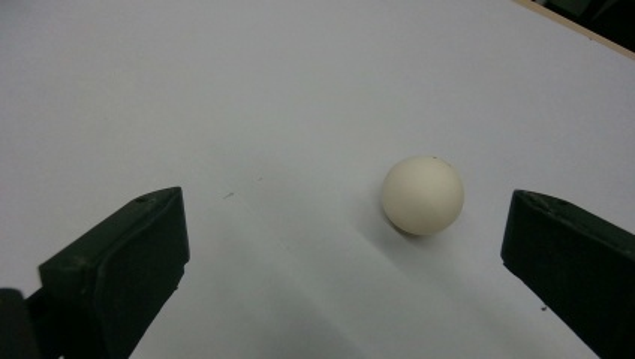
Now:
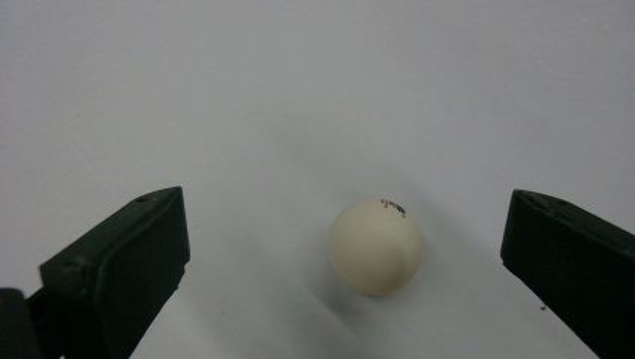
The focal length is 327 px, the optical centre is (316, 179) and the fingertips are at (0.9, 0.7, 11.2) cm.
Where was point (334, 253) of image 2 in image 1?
[388, 196]
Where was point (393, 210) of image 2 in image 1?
[440, 160]
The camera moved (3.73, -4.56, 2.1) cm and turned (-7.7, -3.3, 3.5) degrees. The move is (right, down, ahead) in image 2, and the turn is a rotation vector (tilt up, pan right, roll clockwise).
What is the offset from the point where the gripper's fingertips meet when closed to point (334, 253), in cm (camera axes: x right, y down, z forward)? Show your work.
Match in image 1: (388, 196)
Lens distortion: small
Without the rotation = (388, 196) rotated by (7.7, 3.3, -3.5) degrees = (408, 147)
Shift in y = 147 - 253 = -106 px
Pixels from centre = 147 - 179 = -32 px
Depth = (focal length * move down - pixels from centre * move ahead) / shift = (327 * (-4.56) - (-32) * 2.1) / (-106) = (-1491.12 - (-67.2)) / (-106) = -1423.92 / (-106) = 13.4 cm
Right of the camera = (x - centre x) * depth / focal length = (334 - 316) * 13.4 / 327 = 0.7 cm
Down from the camera = (y - centre y) * depth / focal length = (253 - 179) * 13.4 / 327 = 3.0 cm
Offset = (right, down, depth) - fingertips = (0.7, 3.0, 13.4) - (0.9, 0.7, 11.2) = (-0.2, 2.3, 2.2) cm
Between the fingers? no
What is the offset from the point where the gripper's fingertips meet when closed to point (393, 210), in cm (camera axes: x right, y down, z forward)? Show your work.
Match in image 1: (440, 160)
Lens distortion: small
Without the rotation = (440, 160) rotated by (7.7, 3.3, -3.5) degrees = (462, 106)
Shift in y = 106 - 210 = -104 px
Pixels from centre = 106 - 179 = -73 px
Depth = (focal length * move down - pixels from centre * move ahead) / shift = (327 * (-4.56) - (-73) * 2.1) / (-104) = (-1491.12 - (-153.3)) / (-104) = -1337.82 / (-104) = 12.9 cm
Right of the camera = (x - centre x) * depth / focal length = (393 - 316) * 12.9 / 327 = 3.0 cm
Down from the camera = (y - centre y) * depth / focal length = (210 - 179) * 12.9 / 327 = 1.2 cm
Offset = (right, down, depth) - fingertips = (3.0, 1.2, 12.9) - (0.9, 0.7, 11.2) = (2.1, 0.5, 1.7) cm
Between the fingers? maybe
